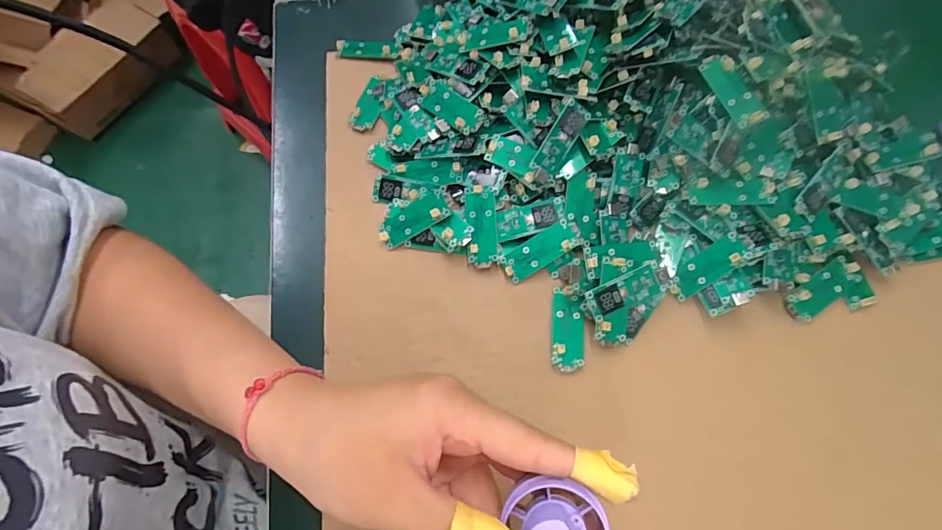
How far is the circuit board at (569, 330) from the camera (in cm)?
27.8
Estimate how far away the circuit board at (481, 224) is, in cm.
29.3
